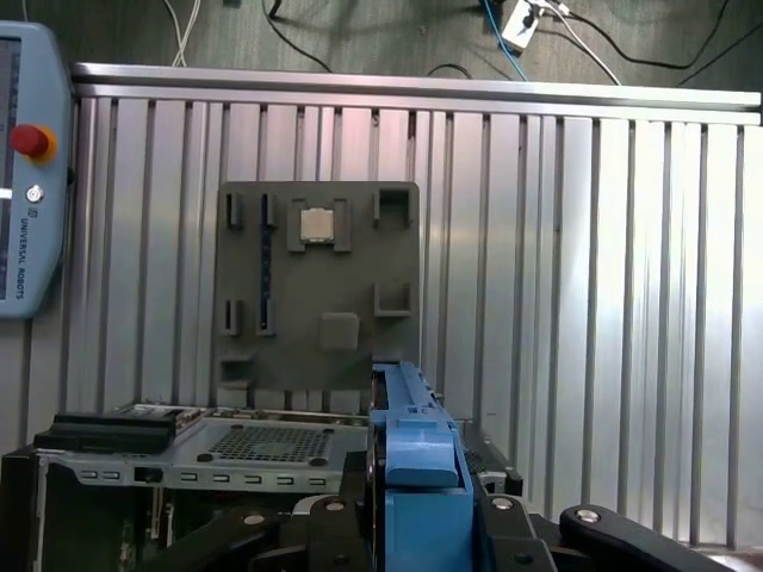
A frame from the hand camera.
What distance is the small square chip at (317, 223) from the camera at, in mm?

482 mm

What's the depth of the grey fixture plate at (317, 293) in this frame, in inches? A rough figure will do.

19 in

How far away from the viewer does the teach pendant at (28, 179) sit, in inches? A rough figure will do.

18 in

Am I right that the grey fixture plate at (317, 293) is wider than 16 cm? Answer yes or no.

yes

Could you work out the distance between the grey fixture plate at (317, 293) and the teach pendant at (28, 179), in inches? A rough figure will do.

12 in

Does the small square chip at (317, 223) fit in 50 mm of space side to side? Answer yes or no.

yes

